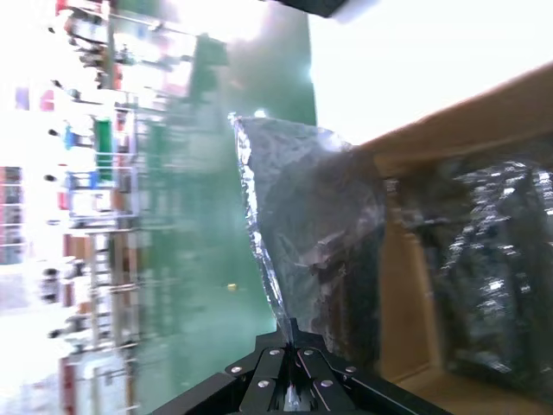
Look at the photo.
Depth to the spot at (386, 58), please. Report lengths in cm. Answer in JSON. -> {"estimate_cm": 45.2}
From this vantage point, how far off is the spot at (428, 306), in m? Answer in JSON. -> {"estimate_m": 0.385}
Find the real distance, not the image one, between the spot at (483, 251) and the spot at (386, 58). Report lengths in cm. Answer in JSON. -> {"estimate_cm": 27.8}
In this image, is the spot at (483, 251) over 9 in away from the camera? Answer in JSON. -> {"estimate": true}
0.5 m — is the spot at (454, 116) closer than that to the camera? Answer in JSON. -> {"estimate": true}
